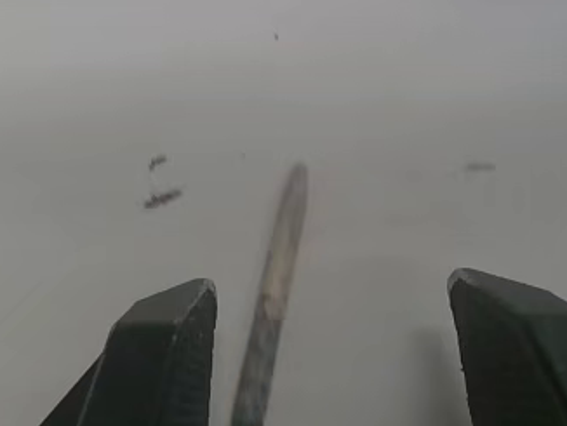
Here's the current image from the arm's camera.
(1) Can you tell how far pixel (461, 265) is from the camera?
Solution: It's 12.2 cm away.
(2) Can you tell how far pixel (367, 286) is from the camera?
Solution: It's 11.9 cm away.
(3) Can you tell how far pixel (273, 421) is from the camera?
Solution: It's 10.4 cm away.
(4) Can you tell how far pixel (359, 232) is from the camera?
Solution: It's 12.7 cm away.
